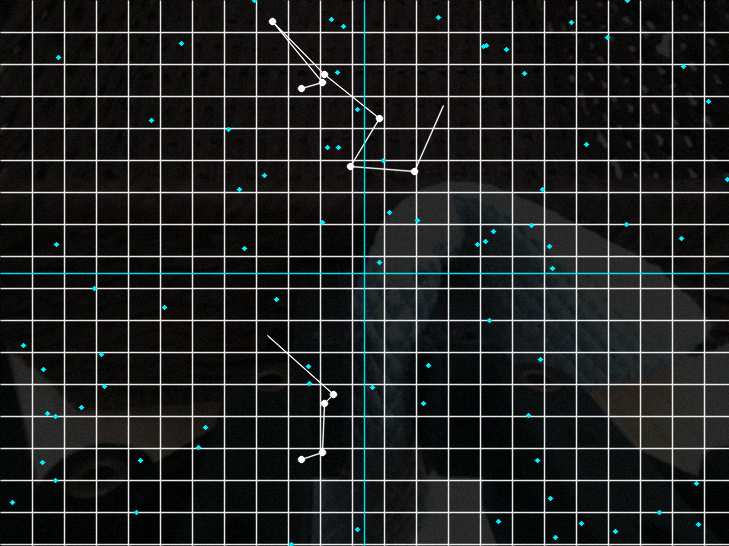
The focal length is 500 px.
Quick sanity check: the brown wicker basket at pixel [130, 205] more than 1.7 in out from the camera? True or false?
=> True.
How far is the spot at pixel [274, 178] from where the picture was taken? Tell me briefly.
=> It's about 9.7 in away.
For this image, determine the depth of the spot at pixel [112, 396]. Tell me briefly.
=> Looks like 6.8 in.
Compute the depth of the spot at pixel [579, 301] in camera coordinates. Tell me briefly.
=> The depth is 3.6 in.
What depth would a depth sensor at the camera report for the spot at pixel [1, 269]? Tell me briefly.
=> I'd say 4.2 in.
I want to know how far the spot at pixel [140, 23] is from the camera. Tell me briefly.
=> Close to 10.7 in.
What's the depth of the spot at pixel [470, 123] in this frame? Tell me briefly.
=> Its depth is about 11.1 in.
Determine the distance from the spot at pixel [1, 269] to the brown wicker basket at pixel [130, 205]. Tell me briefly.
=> Looks like 1.5 in.
